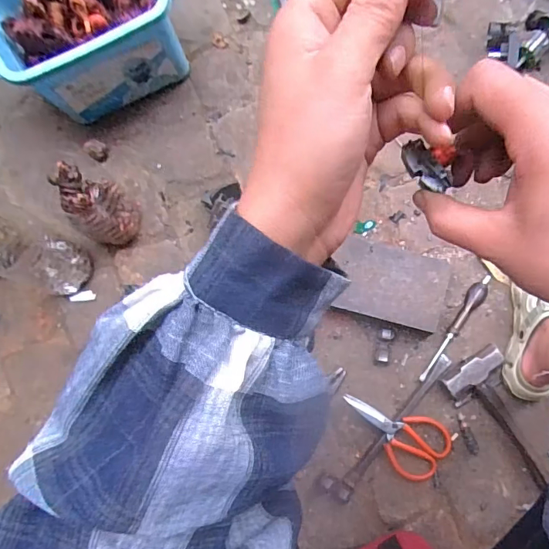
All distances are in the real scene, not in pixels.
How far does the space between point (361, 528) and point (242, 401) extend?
60.6 centimetres

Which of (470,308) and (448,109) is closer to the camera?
(448,109)

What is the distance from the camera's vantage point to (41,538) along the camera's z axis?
8.70 inches

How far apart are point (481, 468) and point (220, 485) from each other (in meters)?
0.634

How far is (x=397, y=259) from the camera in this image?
71.3 centimetres

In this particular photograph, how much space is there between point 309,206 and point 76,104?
0.757m

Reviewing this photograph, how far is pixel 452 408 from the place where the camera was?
0.696 metres

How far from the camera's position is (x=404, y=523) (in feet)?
2.157

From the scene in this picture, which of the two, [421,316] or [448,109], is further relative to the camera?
[421,316]

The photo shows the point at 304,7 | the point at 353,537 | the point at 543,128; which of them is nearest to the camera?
the point at 543,128

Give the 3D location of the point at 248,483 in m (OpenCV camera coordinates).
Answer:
(-0.013, 0.107, 0.214)

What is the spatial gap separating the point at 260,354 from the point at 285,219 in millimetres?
63

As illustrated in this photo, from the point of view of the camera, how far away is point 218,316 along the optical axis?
204 mm

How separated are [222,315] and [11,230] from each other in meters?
0.754

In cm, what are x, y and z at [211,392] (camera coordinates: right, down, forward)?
(-2.6, 5.4, 20.0)

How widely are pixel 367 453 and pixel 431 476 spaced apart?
117 mm

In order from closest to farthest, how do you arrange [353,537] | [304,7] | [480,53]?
1. [304,7]
2. [353,537]
3. [480,53]

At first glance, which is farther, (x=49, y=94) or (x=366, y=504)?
(x=49, y=94)

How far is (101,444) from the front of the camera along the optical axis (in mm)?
221

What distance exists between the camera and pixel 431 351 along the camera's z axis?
719 millimetres

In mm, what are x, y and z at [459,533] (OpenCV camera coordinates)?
(309, 433, 634)

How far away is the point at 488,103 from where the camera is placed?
20.5 centimetres

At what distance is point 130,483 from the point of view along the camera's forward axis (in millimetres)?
193
